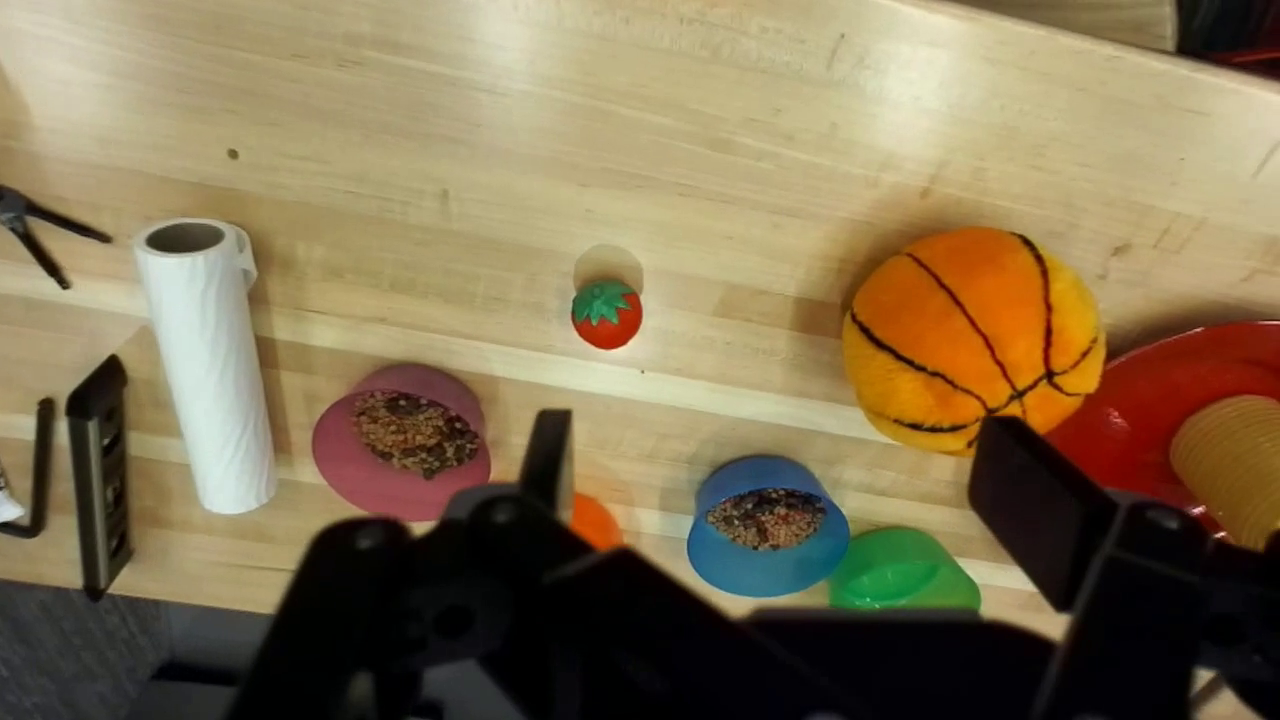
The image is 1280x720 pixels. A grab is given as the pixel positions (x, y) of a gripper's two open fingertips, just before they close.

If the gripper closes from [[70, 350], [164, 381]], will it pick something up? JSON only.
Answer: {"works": false, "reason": "misses"}

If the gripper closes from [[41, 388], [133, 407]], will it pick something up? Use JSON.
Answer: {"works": false, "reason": "off_balance"}

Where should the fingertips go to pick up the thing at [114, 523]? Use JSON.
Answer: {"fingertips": [[69, 479], [152, 491]]}

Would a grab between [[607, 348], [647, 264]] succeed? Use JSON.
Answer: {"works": true}

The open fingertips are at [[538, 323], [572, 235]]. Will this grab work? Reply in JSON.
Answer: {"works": false, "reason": "misses"}

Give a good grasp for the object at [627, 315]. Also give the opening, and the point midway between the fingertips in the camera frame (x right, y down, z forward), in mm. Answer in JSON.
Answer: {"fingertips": [[541, 292], [665, 328]], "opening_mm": 83, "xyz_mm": [-24, -32, 468]}

